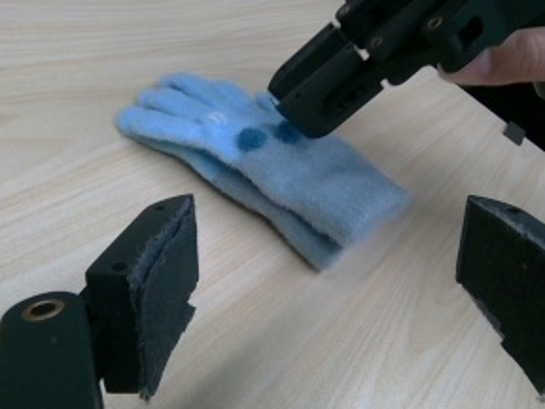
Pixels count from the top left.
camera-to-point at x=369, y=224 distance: 17.2 cm
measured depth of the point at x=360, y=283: 19.2 cm
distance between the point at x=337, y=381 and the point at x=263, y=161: 9.3 cm
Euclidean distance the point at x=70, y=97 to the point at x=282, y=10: 25.0 cm
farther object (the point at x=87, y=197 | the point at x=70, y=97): the point at x=70, y=97
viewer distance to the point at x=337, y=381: 15.4 cm
